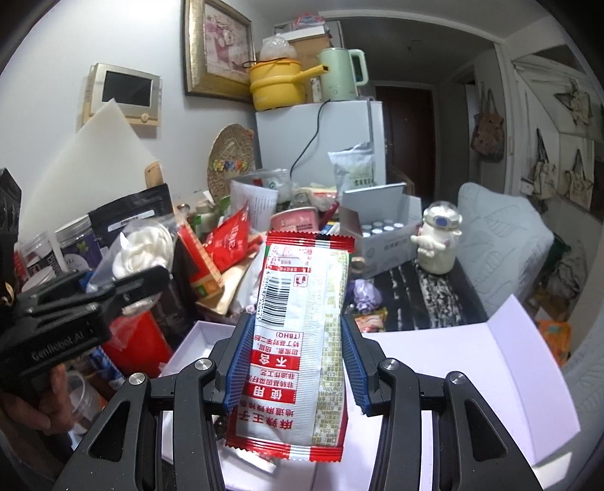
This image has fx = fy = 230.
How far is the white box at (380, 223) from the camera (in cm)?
53.1
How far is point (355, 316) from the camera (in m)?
0.36
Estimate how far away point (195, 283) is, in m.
0.34
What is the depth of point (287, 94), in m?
0.74
